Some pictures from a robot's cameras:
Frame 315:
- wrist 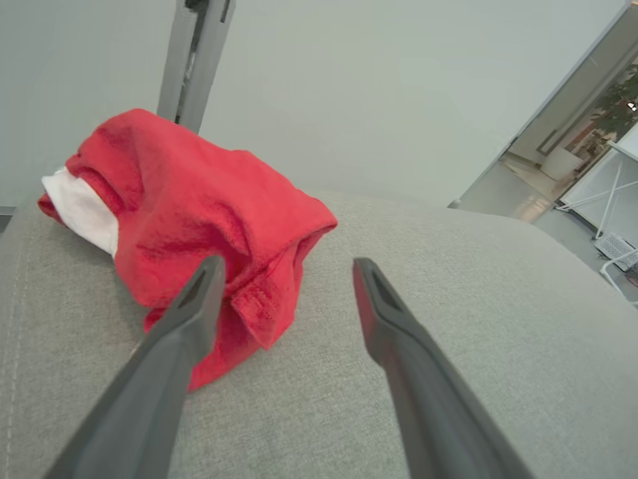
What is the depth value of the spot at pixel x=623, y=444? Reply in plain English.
From the lens, the spot at pixel x=623, y=444 is about 0.334 m away.
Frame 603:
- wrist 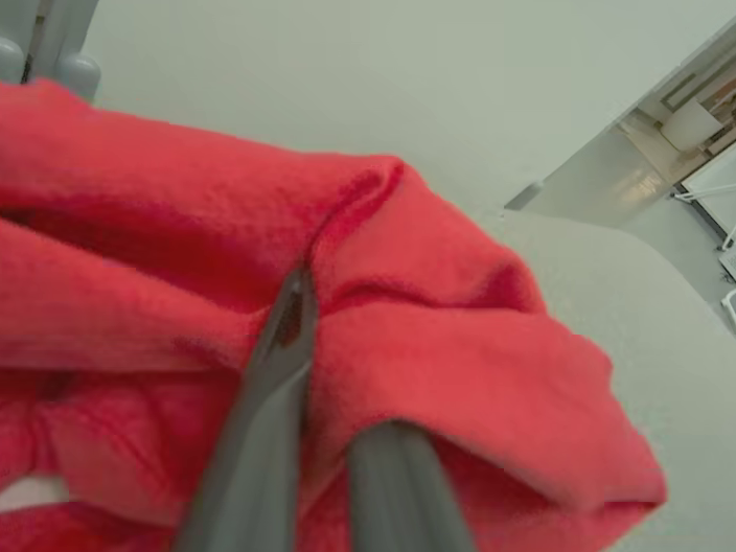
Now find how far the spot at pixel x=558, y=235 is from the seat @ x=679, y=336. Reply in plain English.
The distance separating the seat @ x=679, y=336 and the spot at pixel x=558, y=235 is roughly 0.171 m.
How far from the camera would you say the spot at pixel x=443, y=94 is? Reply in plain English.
From the viewpoint of this photo, the spot at pixel x=443, y=94 is 0.753 m away.
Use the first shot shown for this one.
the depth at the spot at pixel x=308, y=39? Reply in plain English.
The spot at pixel x=308, y=39 lies at roughly 0.559 m from the camera.
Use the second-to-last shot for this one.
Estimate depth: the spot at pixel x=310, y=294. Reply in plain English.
From where the picture was taken, the spot at pixel x=310, y=294 is about 0.270 m away.
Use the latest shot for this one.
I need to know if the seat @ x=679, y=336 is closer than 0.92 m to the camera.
Yes
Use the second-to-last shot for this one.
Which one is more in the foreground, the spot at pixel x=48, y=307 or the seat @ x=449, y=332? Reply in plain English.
Depth-wise, of the spot at pixel x=48, y=307 and the seat @ x=449, y=332, the nearer is the spot at pixel x=48, y=307.
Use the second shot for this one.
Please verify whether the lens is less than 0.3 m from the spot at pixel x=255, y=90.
No
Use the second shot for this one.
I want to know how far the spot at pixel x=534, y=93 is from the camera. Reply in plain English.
The estimated depth of the spot at pixel x=534, y=93 from the camera is 0.846 m.
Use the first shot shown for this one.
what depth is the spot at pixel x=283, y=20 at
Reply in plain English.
The spot at pixel x=283, y=20 is at a depth of 0.518 m.
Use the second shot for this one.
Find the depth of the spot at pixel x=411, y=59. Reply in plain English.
From the lens, the spot at pixel x=411, y=59 is about 0.661 m away.
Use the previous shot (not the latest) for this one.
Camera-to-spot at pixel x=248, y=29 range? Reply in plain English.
The spot at pixel x=248, y=29 sits 0.504 m from the camera.
